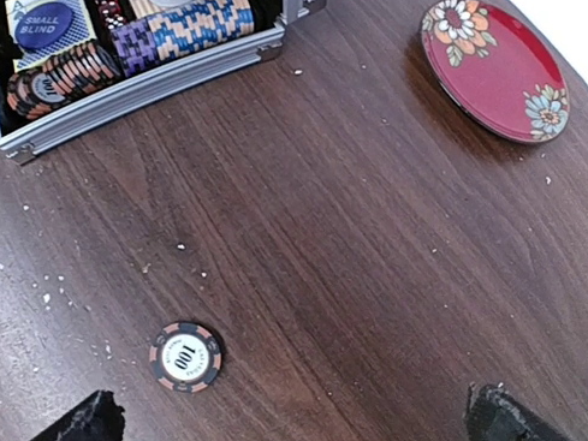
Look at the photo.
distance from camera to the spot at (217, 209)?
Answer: Roughly 24.7 centimeters
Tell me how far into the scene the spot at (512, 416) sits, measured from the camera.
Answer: Roughly 7.4 centimeters
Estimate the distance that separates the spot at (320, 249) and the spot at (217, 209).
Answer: Roughly 6.8 centimeters
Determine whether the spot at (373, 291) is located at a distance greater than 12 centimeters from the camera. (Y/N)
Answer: Y
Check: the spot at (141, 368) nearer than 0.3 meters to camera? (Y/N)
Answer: Y
